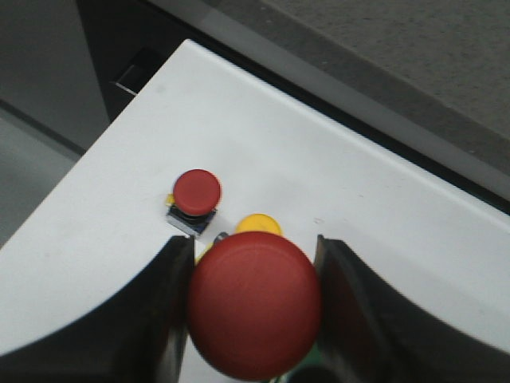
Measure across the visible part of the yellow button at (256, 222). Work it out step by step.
Physical size ≈ 3.0 cm
Endpoints: (240, 222), (278, 224)
Size in the image = sqrt((278 - 240)^2 + (224 - 222)^2) = 38 px
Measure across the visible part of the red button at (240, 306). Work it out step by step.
Physical size ≈ 3.6 cm
Endpoints: (188, 306), (320, 306)
Size in the image = 320 - 188 = 132 px
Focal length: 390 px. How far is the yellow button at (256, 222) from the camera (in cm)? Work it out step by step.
Depth = focal length * physical size / size in the image = 390 * 3.0 / 38 = 30.8 cm
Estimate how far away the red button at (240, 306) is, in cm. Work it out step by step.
Depth = focal length * physical size / size in the image = 390 * 3.6 / 132 = 10.6 cm
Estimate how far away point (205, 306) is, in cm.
10.2
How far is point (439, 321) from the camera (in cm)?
7.9
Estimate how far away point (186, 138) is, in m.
0.402
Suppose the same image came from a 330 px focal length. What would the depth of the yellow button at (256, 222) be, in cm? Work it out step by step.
Depth = focal length * physical size / size in the image = 330 * 3.0 / 38 = 26.1 cm
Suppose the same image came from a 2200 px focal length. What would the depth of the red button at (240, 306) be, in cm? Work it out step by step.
Depth = focal length * physical size / size in the image = 2200 * 3.6 / 132 = 60.0 cm
